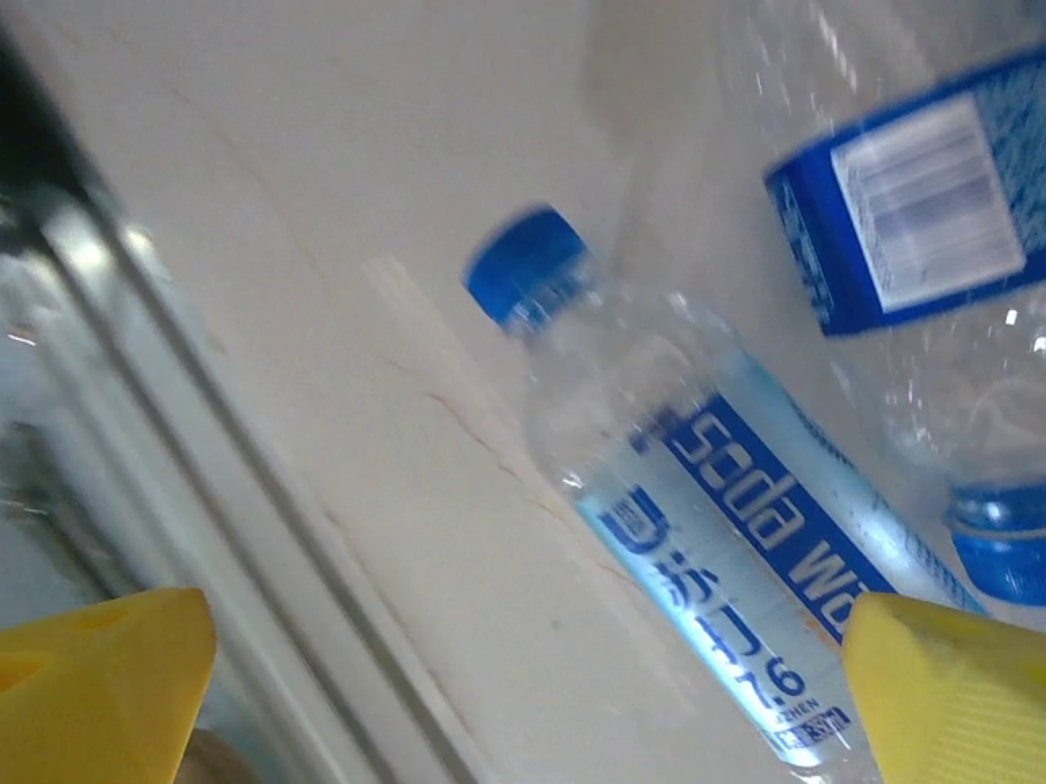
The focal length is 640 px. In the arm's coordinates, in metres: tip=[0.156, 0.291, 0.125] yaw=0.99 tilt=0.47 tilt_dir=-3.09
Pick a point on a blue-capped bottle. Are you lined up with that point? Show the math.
Blue-capped bottle: pixel (754, 534)
Where the gripper would land: (599, 517)
Offset right in the image ≈ 0.033 m
Offset up in the image ≈ 0.000 m
Image right, in the arm's axes = (cos(yaw), sin(yaw)) = (cos(0.99), sin(0.99)) = (0.549, 0.836)
Image up, in the arm's axes = (-sin(yaw), cos(yaw)) = (-0.836, 0.549)
Move = offset right * image right + offset up * image up = 0.033 * (0.549, 0.836) + 0.000 * (-0.836, 0.549) = (0.018, 0.028) m
New position = tip + move = (0.156, 0.291) + (0.018, 0.028) = (0.174, 0.319) m
Distance to move = sqrt(0.018^2 + 0.028^2) = 0.033 m
Lined up (within 0.02 m)? 0.033 >= 0.02, so no
